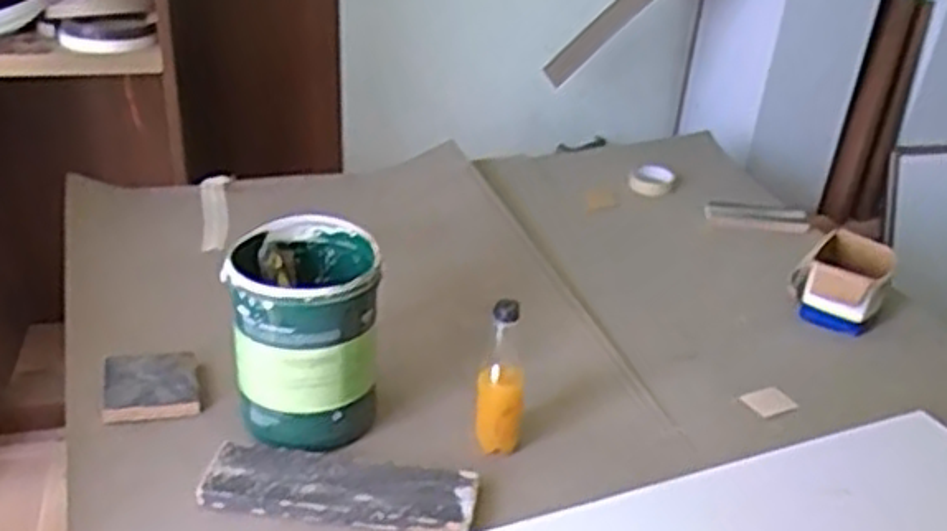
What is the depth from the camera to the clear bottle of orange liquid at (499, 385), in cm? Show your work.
Opposite edges: (503, 298), (497, 454)
Physical size across the line of sight ≈ 18.4 cm
Apparent size = √((503 - 497)² + (454 - 298)²) = 156 px
Focal length ≈ 980 px
Depth = focal length × physical size / apparent size = 980 × 18.4 / 156 = 115.6 cm
